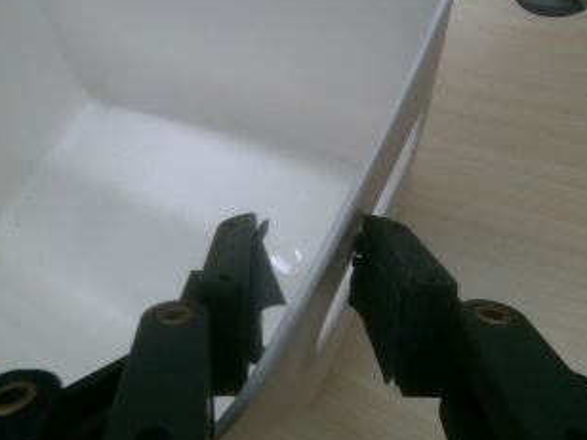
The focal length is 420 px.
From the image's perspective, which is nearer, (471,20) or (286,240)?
(286,240)

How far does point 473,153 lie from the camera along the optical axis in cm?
24.5

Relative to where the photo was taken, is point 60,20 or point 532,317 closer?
point 532,317

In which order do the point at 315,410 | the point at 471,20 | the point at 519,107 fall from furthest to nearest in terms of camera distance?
the point at 471,20, the point at 519,107, the point at 315,410

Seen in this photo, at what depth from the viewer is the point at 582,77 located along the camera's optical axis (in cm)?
25.4

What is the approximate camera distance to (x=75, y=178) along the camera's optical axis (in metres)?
0.280

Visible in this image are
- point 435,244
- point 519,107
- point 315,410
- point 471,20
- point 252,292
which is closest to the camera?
point 252,292

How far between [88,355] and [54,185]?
12.7cm

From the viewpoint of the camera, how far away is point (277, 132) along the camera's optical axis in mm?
263

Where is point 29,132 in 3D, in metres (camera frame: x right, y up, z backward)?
(-0.185, 0.061, -0.279)

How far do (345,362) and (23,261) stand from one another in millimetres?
212

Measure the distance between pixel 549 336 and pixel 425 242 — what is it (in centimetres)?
7.0

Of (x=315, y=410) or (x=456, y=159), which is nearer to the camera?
(x=315, y=410)

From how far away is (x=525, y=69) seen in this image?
263mm

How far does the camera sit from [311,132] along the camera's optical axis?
0.256m

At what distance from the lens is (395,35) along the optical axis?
0.635 ft

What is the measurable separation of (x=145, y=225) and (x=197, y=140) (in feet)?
0.222

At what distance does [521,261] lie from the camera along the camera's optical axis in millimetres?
216

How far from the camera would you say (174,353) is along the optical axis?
6.0cm

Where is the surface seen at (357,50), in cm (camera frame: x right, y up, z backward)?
(3.2, 8.5, -20.8)

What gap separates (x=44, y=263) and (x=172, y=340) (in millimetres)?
240

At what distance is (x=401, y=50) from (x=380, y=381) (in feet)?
0.517

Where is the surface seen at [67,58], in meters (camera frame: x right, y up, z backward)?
(-0.158, 0.114, -0.281)
